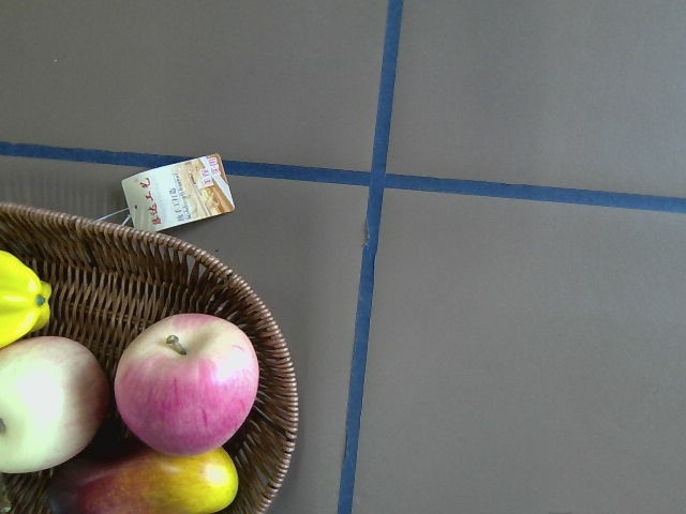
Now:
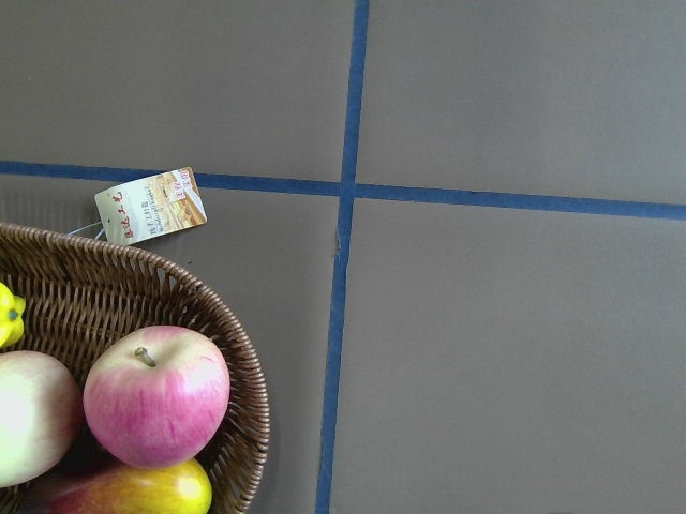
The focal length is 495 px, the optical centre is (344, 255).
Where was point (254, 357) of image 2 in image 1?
[284, 346]
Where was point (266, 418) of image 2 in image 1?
[295, 407]
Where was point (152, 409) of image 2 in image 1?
[186, 397]
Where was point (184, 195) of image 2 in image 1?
[212, 182]
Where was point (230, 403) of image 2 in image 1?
[258, 391]
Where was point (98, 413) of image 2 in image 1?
[130, 400]
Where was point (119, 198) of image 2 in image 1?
[147, 184]
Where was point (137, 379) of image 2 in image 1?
[170, 367]
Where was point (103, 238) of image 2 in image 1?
[130, 224]
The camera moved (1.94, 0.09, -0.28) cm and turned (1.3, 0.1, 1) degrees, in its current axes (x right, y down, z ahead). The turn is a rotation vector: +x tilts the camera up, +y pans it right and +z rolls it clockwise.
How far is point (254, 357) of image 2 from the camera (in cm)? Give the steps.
Same point in image 1: (284, 346)
Lens distortion: small
Without the rotation = (284, 346) rotated by (-1.3, -0.1, -1) degrees = (285, 359)
Disparity in x = 285 - 254 = 31 px
Pixels from centre = 285 - 344 = -59 px
Depth = (focal length × move right - pixels from centre × move ahead) / disparity = (495 × 1.94 - (-59) × (-0.28)) / 31 = (960.3 - 16.52) / 31 = 943.78 / 31 = 30.4 cm
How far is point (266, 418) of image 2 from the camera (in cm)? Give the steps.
Same point in image 1: (295, 407)
Lens distortion: small
Without the rotation = (295, 407) rotated by (-1.3, -0.1, -1) degrees = (297, 420)
Disparity in x = 297 - 266 = 31 px
Pixels from centre = 297 - 344 = -47 px
Depth = (focal length × move right - pixels from centre × move ahead) / disparity = (495 × 1.94 - (-47) × (-0.28)) / 31 = (960.3 - 13.16) / 31 = 947.14 / 31 = 30.6 cm
